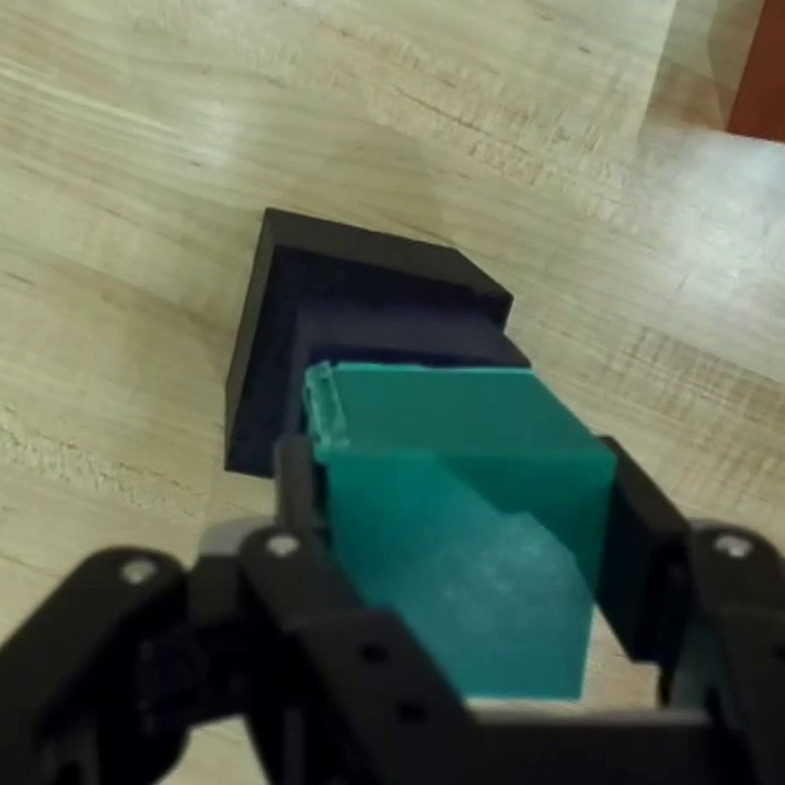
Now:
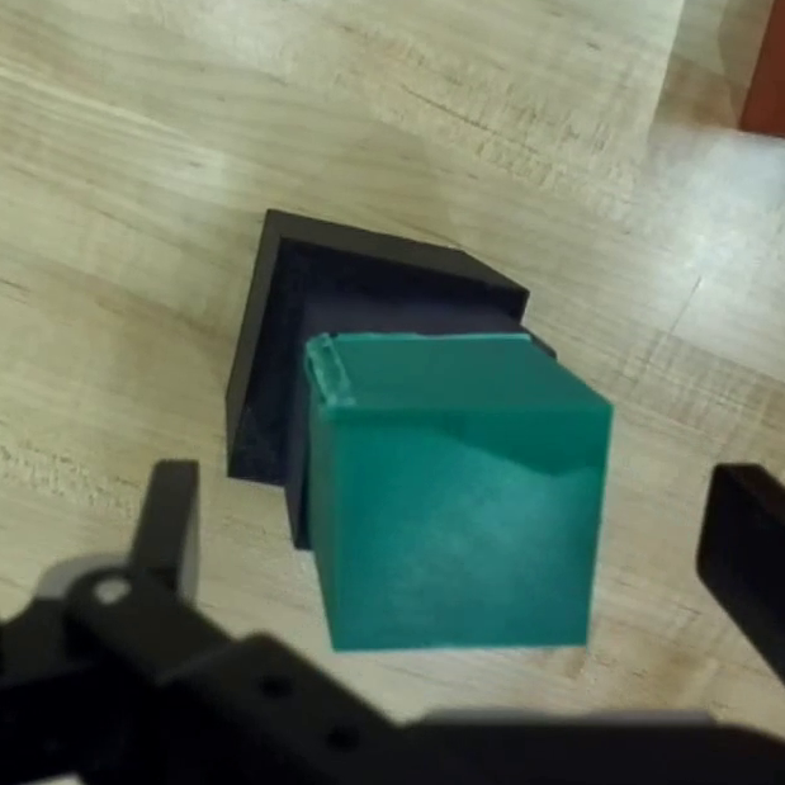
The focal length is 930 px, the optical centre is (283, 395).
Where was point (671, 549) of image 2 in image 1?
hidden
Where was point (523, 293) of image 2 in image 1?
[508, 299]
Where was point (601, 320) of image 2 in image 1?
[590, 316]
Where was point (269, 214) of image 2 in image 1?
[267, 213]
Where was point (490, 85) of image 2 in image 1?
[483, 88]
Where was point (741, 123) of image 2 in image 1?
[728, 125]
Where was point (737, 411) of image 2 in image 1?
[720, 404]
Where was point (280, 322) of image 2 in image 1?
[275, 325]
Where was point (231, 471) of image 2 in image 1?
[228, 463]
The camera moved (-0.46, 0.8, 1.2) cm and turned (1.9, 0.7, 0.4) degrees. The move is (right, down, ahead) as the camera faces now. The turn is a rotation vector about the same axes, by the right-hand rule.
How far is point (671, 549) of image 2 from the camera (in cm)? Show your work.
Match in image 1: hidden, so can't triangulate
Estimated depth ~ 33.9 cm
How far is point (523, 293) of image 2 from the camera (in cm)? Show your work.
Match in image 1: (508, 299)
Lens distortion: small
Corrected for the turn = (508, 299) rotated by (-1.9, -0.7, -0.4) degrees = (495, 329)
Shift in y = 329 - 293 = 36 px
Pixels from centre = 329 - 395 = -66 px
Depth = (focal length * move down - pixels from centre * move ahead) / shift = (930 * 0.8 - (-66) * 1.2) / 36 = (744 - (-79.2)) / 36 = 823.2 / 36 = 22.9 cm
